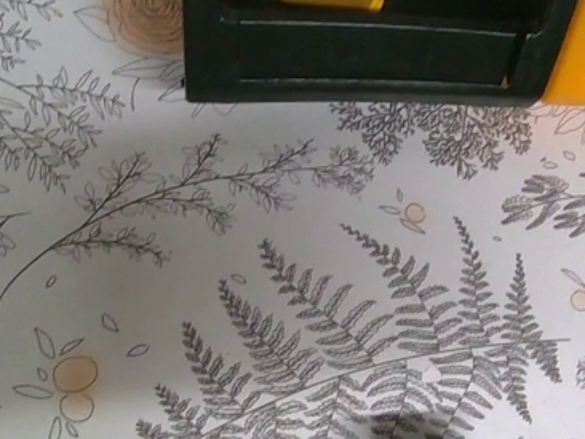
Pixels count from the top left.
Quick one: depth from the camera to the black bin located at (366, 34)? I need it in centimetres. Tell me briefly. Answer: 19.1 centimetres or so.
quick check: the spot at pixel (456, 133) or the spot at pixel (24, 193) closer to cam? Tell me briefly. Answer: Should be the spot at pixel (24, 193).
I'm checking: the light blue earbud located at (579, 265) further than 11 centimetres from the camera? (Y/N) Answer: I can't spot any light blue earbud.
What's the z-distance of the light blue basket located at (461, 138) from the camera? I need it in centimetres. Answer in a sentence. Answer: I can't answer that: there isn't a light blue basket in the photo.
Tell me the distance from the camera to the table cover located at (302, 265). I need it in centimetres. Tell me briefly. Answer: Estimated at 21.4 centimetres.
